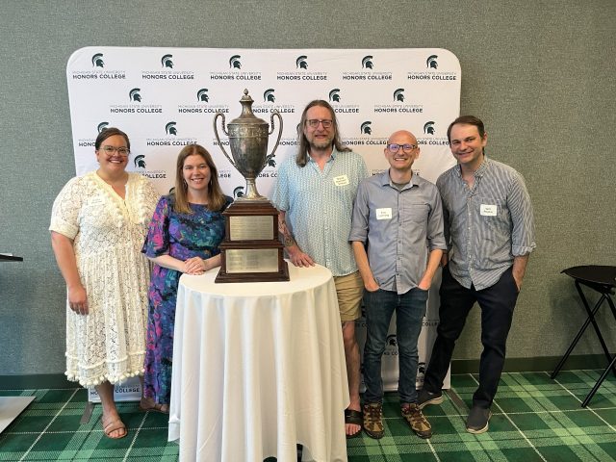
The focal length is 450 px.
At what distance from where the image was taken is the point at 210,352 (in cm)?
171

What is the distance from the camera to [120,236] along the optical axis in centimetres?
224

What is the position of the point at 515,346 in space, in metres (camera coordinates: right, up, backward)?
(1.40, -0.78, -3.07)

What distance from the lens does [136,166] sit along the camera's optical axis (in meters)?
2.60

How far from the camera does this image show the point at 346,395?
2062 millimetres

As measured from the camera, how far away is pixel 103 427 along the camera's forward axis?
2.46m

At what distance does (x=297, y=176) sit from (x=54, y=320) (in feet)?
5.87

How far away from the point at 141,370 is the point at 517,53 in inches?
109

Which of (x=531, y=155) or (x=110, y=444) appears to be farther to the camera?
(x=531, y=155)

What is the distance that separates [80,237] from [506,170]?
2.13 metres

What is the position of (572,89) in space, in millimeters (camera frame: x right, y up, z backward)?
(1617, 863, -2781)

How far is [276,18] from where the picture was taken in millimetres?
2592

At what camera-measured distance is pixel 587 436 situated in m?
2.36

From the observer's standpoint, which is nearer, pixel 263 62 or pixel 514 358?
pixel 263 62

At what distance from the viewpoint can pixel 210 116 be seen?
2566mm

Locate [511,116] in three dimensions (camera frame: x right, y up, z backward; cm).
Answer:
(124, 70, -278)

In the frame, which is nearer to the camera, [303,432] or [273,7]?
[303,432]

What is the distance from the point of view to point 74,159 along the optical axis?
8.64ft

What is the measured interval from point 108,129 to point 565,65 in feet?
8.68

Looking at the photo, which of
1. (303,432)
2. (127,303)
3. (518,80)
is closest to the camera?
(303,432)

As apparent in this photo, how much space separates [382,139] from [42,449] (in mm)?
2442

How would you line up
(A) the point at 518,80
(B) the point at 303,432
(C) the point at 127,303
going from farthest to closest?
1. (A) the point at 518,80
2. (C) the point at 127,303
3. (B) the point at 303,432

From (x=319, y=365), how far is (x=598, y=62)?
2.52m
